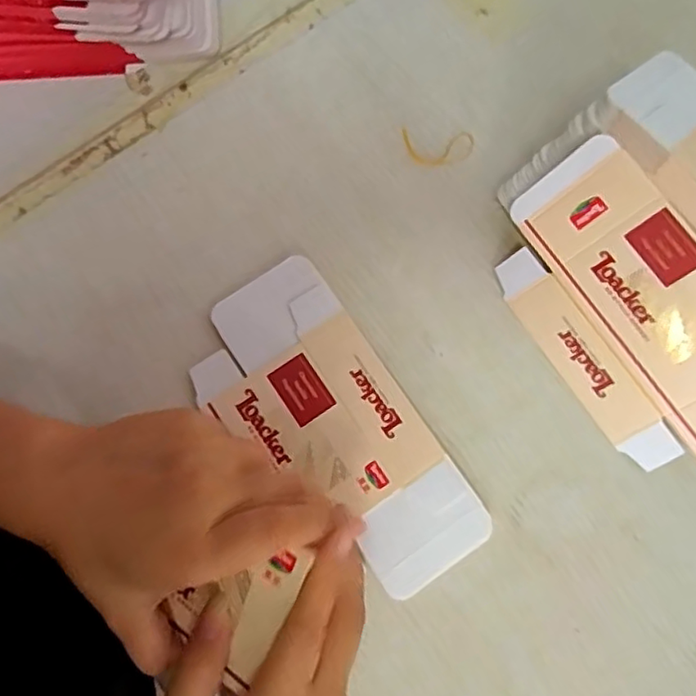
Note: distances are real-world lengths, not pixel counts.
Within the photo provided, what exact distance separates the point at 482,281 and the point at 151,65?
10.28 inches

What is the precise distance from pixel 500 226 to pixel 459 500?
0.553 feet

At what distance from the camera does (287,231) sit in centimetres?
35.7

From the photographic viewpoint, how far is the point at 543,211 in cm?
34.0

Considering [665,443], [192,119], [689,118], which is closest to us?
[689,118]

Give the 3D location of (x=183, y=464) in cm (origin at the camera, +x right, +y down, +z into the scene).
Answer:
(-7.2, 5.0, 25.5)

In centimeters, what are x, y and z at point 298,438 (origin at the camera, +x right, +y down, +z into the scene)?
(-2.8, 5.1, 33.3)

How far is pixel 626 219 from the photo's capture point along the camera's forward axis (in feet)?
1.051

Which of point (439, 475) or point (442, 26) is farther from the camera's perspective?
point (442, 26)

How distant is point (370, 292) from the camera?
35.4 cm

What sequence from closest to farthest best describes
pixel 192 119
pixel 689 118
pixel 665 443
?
pixel 689 118
pixel 665 443
pixel 192 119

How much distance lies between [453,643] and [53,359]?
272mm

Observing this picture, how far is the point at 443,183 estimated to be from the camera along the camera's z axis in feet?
1.213

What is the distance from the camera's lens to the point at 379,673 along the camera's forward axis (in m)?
0.317

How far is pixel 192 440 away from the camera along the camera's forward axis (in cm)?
26.2

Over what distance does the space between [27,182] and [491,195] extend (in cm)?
29.4

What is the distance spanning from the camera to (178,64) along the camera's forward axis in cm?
37.8

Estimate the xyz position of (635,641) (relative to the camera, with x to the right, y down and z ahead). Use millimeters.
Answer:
(156, 160, 330)

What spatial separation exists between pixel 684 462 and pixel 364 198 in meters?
0.242

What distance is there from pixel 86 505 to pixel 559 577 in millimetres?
251

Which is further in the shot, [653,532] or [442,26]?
[442,26]

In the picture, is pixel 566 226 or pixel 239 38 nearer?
pixel 566 226

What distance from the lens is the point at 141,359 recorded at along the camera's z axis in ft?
1.103
